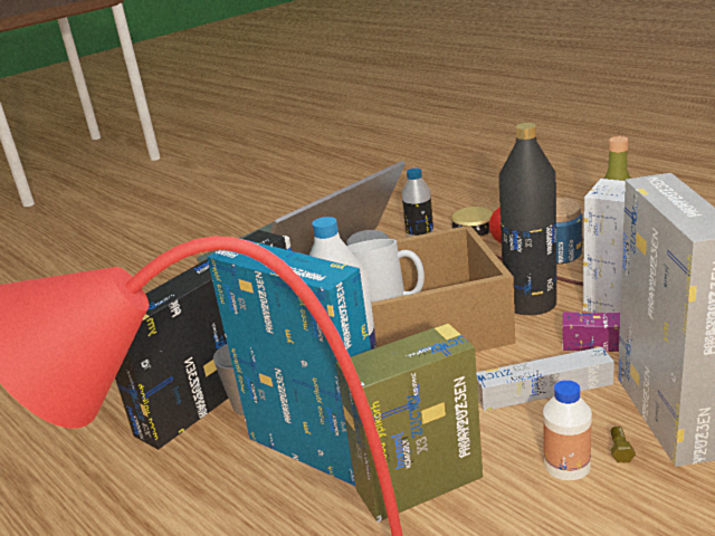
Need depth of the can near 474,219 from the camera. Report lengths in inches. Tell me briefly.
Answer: Roughly 62.5 inches from the viewpoint.
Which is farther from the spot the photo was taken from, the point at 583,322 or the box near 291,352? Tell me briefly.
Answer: The point at 583,322 is further.
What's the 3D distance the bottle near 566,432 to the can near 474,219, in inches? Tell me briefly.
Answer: About 27.9 inches, straight-line.
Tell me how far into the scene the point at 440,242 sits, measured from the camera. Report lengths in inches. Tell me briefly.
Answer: Its depth is about 53.5 inches.
